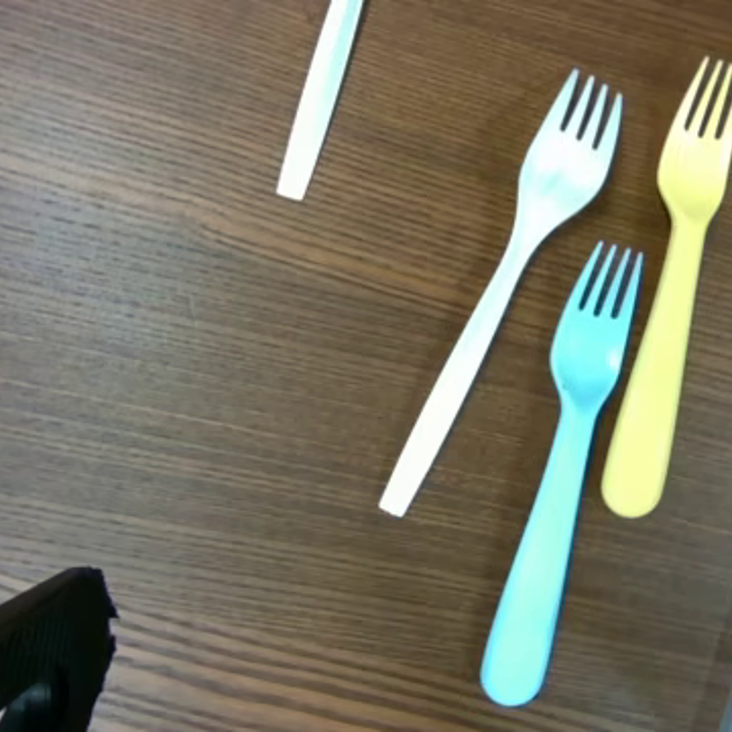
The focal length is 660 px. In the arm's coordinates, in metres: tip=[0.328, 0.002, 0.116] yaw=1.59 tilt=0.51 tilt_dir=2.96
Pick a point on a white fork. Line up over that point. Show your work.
White fork: pixel (570, 155)
Spot straight below the gripper: (383, 481)
Offset right in the image ~ 0.060 m
Offset up in the image ~ 0.110 m
Image right, in the arm's axes = (cos(yaw), sin(yaw)) = (cos(1.59), sin(1.59)) = (-0.019, 1.000)
Image up, in the arm's axes = (-sin(yaw), cos(yaw)) = (-1.000, -0.019)
Move = offset right * image right + offset up * image up = 0.060 * (-0.019, 1.000) + 0.110 * (-1.000, -0.019) = (-0.111, 0.058) m
Goal = tip + move = (0.328, 0.002) + (-0.111, 0.058) = (0.217, 0.060) m
Length of the move = sqrt((-0.111)**2 + 0.058**2) = 0.125 m
Lined up already (within 0.02 m)? 0.125 >= 0.02, so no
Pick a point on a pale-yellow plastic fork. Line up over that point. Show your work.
Pale-yellow plastic fork: pixel (700, 141)
Spot straight below the gripper: (383, 481)
Offset right in the image ~ 0.110 m
Offset up in the image ~ 0.120 m
Image right, in the arm's axes = (cos(yaw), sin(yaw)) = (cos(1.59), sin(1.59)) = (-0.019, 1.000)
Image up, in the arm's axes = (-sin(yaw), cos(yaw)) = (-1.000, -0.019)
Move = offset right * image right + offset up * image up = 0.110 * (-0.019, 1.000) + 0.120 * (-1.000, -0.019) = (-0.122, 0.108) m
Goal = tip + move = (0.328, 0.002) + (-0.122, 0.108) = (0.206, 0.110) m
Length of the move = sqrt((-0.122)**2 + 0.108**2) = 0.163 m
Lined up already (within 0.02 m)? 0.163 >= 0.02, so no
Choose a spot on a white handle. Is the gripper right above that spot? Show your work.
White handle: pixel (460, 369)
Spot straight below the gripper: (383, 481)
Offset right in the image ~ 0.026 m
Offset up in the image ~ 0.039 m
Image right, in the arm's axes = (cos(yaw), sin(yaw)) = (cos(1.59), sin(1.59)) = (-0.019, 1.000)
Image up, in the arm's axes = (-sin(yaw), cos(yaw)) = (-1.000, -0.019)
Move = offset right * image right + offset up * image up = 0.026 * (-0.019, 1.000) + 0.039 * (-1.000, -0.019) = (-0.039, 0.025) m
Goal = tip + move = (0.328, 0.002) + (-0.039, 0.025) = (0.289, 0.027) m
Length of the move = sqrt((-0.039)**2 + 0.025**2) = 0.046 m
Lined up (within 0.02 m)? 0.046 >= 0.02, so no
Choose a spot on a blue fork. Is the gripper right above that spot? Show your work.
Blue fork: pixel (592, 336)
Spot straight below the gripper: (383, 481)
Offset right in the image ~ 0.071 m
Offset up in the image ~ 0.050 m
Image right, in the arm's axes = (cos(yaw), sin(yaw)) = (cos(1.59), sin(1.59)) = (-0.019, 1.000)
Image up, in the arm's axes = (-sin(yaw), cos(yaw)) = (-1.000, -0.019)
Move = offset right * image right + offset up * image up = 0.071 * (-0.019, 1.000) + 0.050 * (-1.000, -0.019) = (-0.051, 0.070) m
Goal = tip + move = (0.328, 0.002) + (-0.051, 0.070) = (0.277, 0.072) m
Length of the move = sqrt((-0.051)**2 + 0.070**2) = 0.087 m
Lined up (within 0.02 m)? 0.087 >= 0.02, so no
